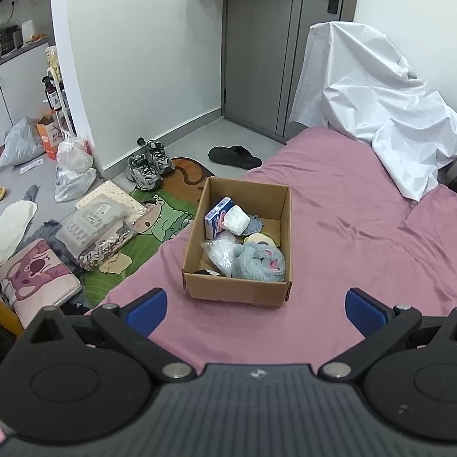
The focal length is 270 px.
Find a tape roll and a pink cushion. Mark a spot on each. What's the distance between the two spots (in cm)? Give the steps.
Tape roll: pixel (260, 240), depth: about 48.1 cm
Pink cushion: pixel (37, 274), depth: about 77.9 cm
Gap across the image: about 86.0 cm
Depth gap = 77.9 - 48.1 = 29.8 cm
Straight-line distance = sqrt(gap across the image^2 + depth gap^2) = sqrt(86.0^2 + 29.8^2) = 91.0 cm
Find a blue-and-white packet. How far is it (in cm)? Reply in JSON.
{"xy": [216, 215], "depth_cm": 47.7}
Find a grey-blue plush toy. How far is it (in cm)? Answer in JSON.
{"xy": [259, 263], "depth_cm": 41.7}
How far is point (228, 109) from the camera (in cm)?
172.1
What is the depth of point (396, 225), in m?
0.569
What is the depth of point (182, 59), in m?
1.264
